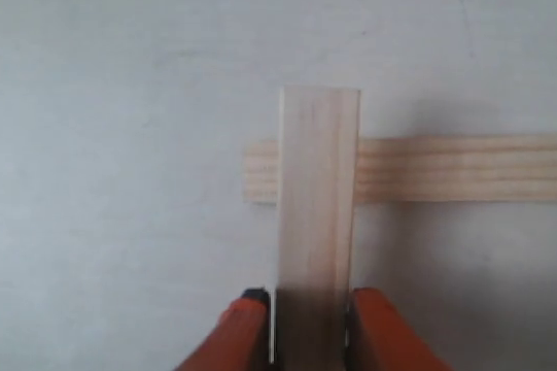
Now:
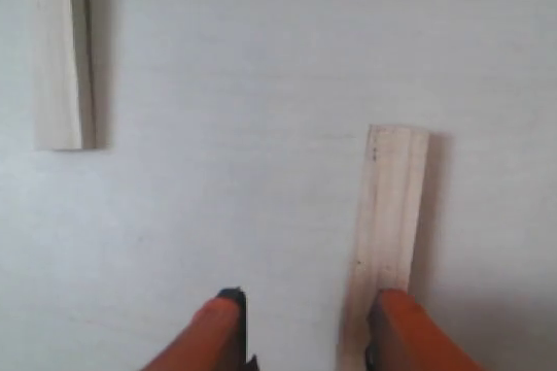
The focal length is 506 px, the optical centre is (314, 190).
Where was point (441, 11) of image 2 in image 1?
out of view
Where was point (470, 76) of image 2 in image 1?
out of view
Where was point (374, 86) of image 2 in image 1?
out of view
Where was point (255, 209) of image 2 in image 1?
out of view
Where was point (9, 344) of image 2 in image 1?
out of view
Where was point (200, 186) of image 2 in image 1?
out of view
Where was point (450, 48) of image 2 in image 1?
out of view
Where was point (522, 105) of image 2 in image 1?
out of view
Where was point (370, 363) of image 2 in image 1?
on the gripper
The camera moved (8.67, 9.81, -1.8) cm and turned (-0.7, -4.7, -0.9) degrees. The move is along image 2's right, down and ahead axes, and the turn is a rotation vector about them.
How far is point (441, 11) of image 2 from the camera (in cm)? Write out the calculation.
In image 1: out of view, so can't triangulate
Depth by eye ≈ 14.3 cm
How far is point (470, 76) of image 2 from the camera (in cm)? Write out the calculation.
In image 1: out of view, so can't triangulate
Depth by eye ≈ 14.1 cm
